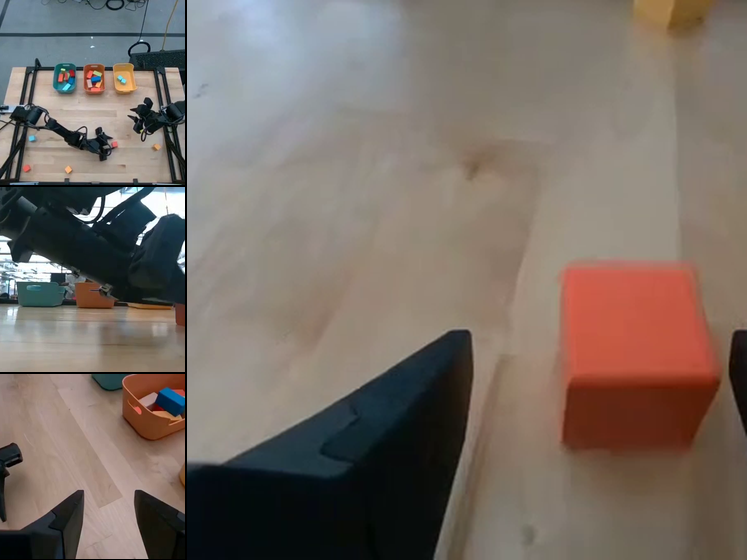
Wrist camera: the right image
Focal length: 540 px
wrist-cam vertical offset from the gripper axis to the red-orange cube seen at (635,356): up 8 mm
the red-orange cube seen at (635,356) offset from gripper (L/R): right 5 mm
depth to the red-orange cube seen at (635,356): 95 mm
